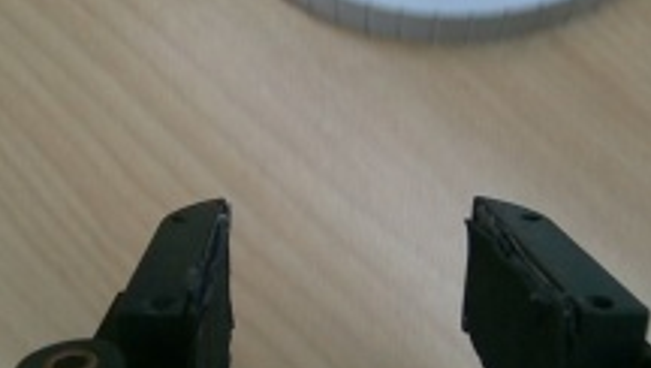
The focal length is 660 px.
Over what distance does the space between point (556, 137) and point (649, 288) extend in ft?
0.161

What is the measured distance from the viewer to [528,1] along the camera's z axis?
19.6cm

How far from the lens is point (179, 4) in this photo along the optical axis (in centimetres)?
22.0

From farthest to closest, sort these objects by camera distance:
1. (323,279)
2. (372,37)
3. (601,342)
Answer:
(372,37)
(323,279)
(601,342)

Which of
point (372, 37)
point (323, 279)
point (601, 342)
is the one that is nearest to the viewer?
point (601, 342)

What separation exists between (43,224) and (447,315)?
0.125 m

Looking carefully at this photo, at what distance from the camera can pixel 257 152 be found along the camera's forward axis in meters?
0.201

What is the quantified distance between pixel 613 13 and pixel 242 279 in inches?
5.45

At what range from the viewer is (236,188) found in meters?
0.198

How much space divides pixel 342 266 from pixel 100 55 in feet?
0.352

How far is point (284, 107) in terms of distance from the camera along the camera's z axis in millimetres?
206

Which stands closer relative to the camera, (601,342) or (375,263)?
(601,342)

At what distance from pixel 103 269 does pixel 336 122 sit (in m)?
0.083

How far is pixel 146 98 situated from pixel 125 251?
0.166 ft

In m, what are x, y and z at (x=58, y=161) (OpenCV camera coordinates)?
(-0.085, -0.007, 0.206)

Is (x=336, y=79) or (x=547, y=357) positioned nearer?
(x=547, y=357)

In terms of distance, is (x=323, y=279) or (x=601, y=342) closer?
(x=601, y=342)

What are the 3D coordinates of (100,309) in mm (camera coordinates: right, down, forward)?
(-67, 37, 189)

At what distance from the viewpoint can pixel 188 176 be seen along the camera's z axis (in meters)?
0.201

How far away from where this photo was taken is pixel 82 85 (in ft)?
0.701

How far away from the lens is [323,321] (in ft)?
0.604

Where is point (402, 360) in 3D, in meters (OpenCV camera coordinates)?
(0.021, 0.048, 0.179)

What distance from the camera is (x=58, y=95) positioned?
213mm
